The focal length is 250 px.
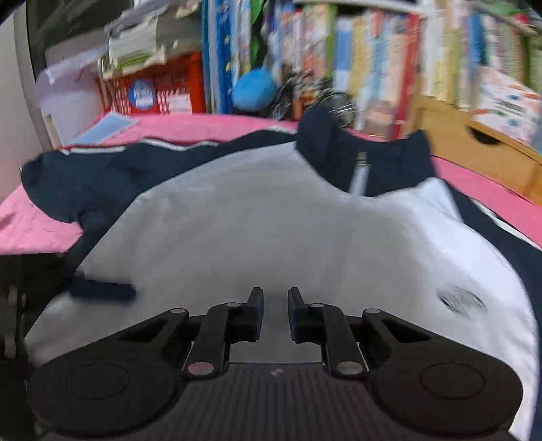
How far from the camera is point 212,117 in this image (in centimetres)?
41.3

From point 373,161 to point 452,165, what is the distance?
5.88 inches

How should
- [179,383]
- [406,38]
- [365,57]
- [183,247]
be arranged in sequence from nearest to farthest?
[179,383] → [183,247] → [406,38] → [365,57]

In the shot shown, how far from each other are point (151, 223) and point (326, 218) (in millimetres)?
157

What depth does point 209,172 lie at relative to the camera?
0.268 metres

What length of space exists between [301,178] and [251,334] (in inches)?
7.89

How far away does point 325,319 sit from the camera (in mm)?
82

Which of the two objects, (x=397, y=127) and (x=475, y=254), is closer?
(x=475, y=254)

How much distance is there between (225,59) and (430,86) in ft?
1.141

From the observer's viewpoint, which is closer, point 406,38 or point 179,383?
point 179,383

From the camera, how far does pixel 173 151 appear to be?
1.023 ft

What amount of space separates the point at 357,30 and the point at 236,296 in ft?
1.335

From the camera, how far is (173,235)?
0.202m

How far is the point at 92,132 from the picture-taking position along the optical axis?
17.63 inches

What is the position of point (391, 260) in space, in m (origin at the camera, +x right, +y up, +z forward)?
(0.092, -0.020, 0.190)

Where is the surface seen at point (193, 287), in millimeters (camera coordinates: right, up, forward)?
(-58, -37, 169)

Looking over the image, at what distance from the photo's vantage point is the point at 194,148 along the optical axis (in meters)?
0.310

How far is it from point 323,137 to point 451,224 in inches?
6.90

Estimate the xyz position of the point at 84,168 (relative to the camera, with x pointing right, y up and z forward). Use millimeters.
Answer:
(-314, 108, 320)

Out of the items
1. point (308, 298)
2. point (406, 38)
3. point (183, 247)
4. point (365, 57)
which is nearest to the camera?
point (308, 298)

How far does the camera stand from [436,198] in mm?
232

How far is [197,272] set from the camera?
0.583 feet

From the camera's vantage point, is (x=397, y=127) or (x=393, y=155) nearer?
(x=393, y=155)
